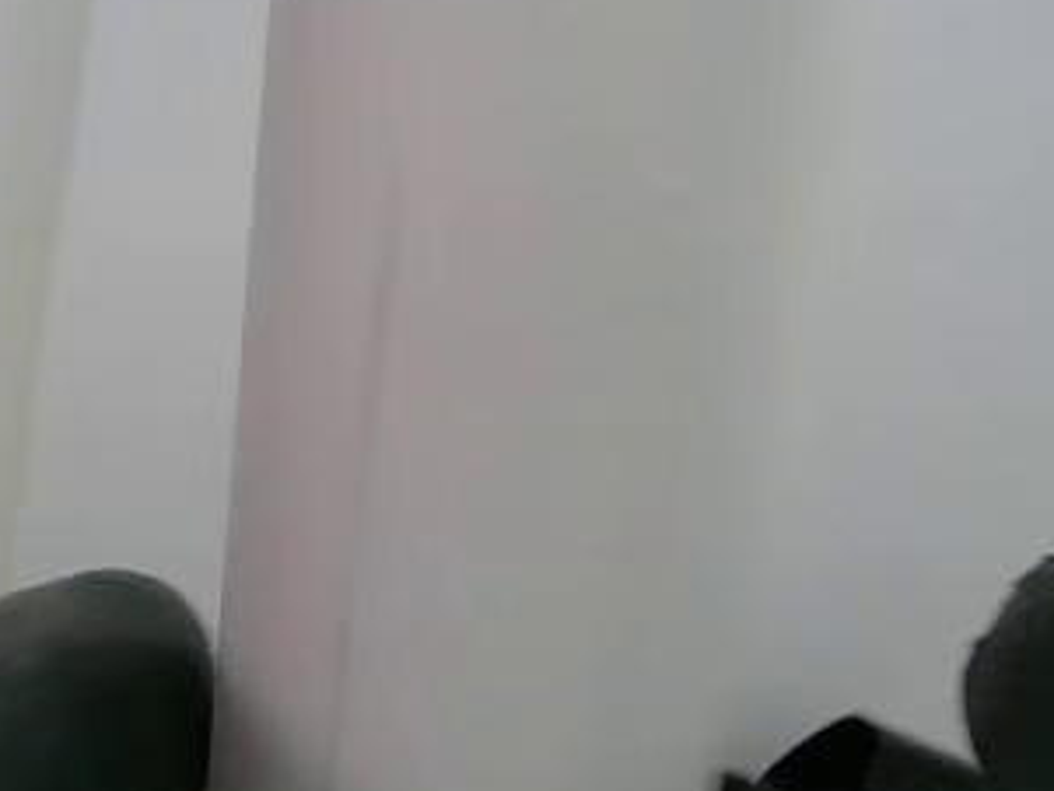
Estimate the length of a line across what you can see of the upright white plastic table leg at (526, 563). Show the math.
Real size ~ 3.2 cm
Opposite edges: (230, 539), (722, 580)
Apparent size = sqrt((722 - 230)**2 + (580 - 539)**2) = 494 px
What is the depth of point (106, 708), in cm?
7.8
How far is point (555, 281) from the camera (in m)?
0.08
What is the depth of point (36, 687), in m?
0.07
